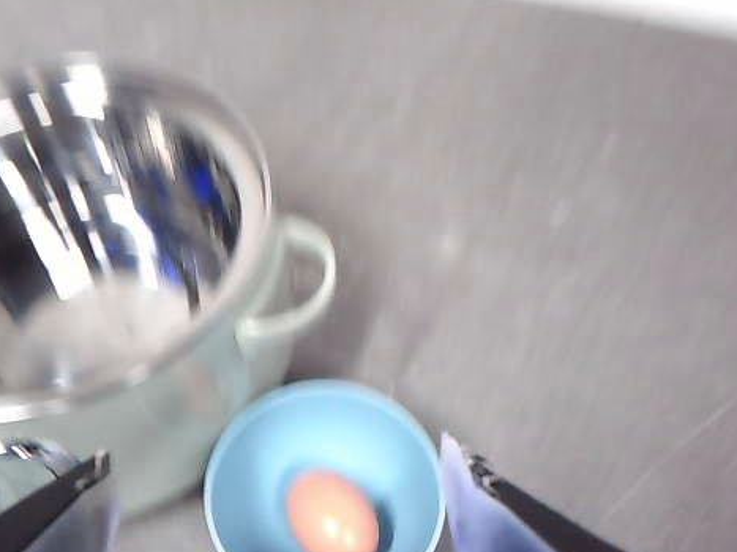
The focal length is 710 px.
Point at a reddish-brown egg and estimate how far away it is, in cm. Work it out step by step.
Pixel: (333, 519)
Edges: (303, 549), (362, 490)
Apparent size = √((362 - 303)² + (549 - 490)²) = 83 px
Actual size ≈ 4.3 cm
Distance from the camera = focal length · actual size / apparent size = 710 · 4.3 / 83 = 36.8 cm
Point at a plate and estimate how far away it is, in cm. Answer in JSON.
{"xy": [242, 502], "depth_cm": 37.9}
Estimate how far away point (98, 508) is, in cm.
11.6
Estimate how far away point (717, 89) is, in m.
0.572
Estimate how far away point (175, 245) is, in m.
0.460
